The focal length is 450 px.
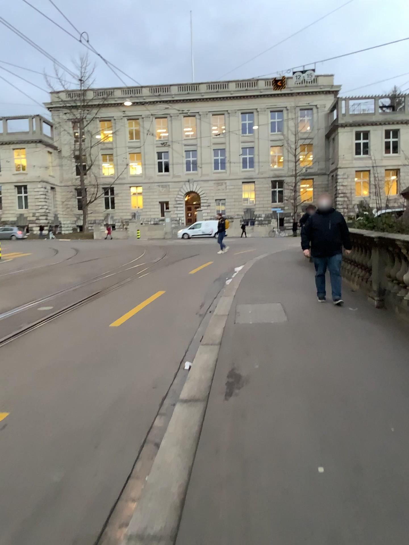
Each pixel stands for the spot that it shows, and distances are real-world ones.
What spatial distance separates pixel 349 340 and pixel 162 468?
2.95 m

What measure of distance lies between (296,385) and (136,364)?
1.85 m

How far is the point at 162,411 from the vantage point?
375 centimetres

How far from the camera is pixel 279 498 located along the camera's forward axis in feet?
7.61

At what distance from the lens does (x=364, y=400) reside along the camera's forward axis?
3443mm

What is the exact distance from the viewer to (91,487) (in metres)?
2.66

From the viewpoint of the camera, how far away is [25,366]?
4.78 m

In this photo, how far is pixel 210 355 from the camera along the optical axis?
482 centimetres

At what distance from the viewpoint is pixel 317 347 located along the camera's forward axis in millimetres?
4797

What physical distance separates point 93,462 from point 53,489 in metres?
0.35

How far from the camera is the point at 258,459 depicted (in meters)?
2.69

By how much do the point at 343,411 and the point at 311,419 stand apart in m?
0.28

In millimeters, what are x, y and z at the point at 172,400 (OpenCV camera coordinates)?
(-273, 1178, 3969)

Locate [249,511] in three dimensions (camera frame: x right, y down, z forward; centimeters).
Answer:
(23, 122, 225)

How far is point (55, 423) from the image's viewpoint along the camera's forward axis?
351 cm

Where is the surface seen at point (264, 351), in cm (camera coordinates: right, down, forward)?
(64, 89, 475)
